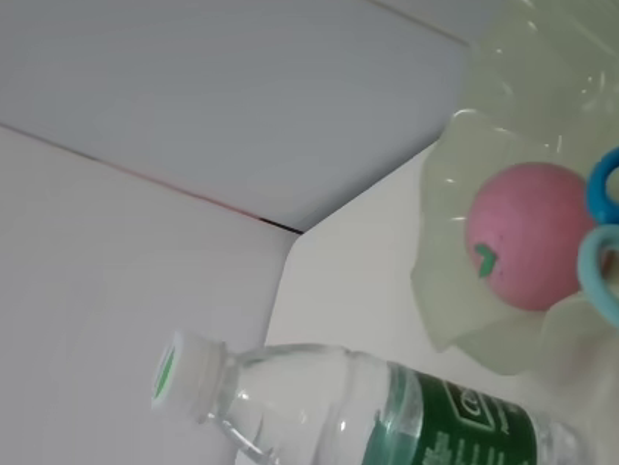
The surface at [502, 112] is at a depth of 47 cm.
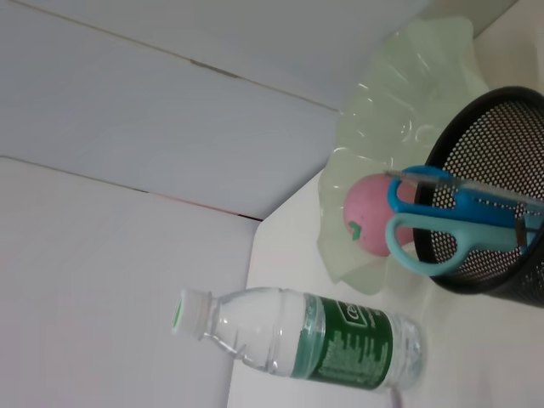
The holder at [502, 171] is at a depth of 23 cm.
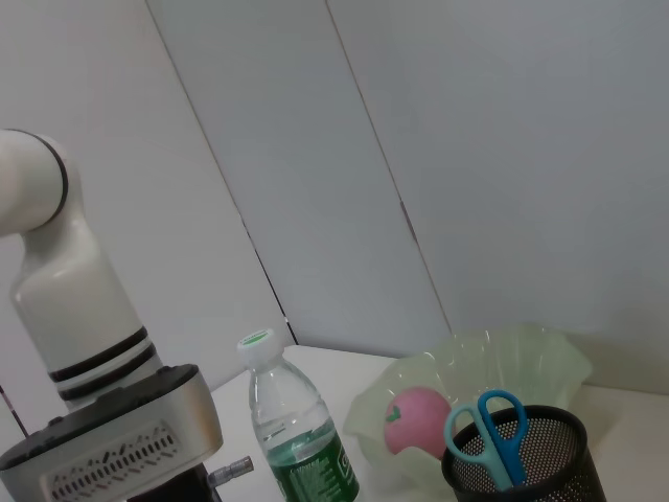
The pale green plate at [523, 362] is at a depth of 60 cm.
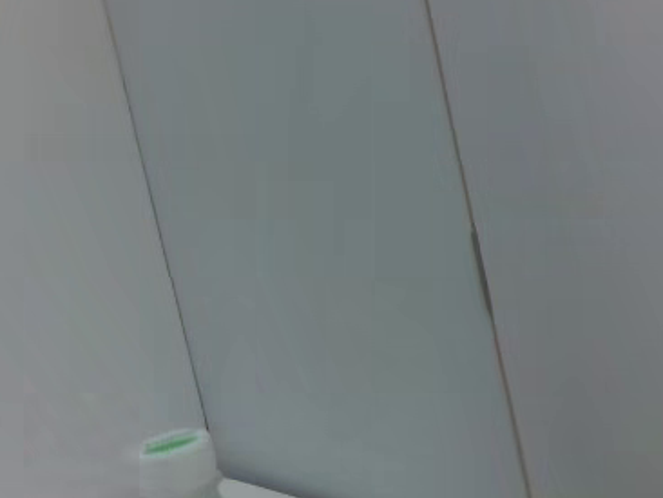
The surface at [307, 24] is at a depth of 69 cm.
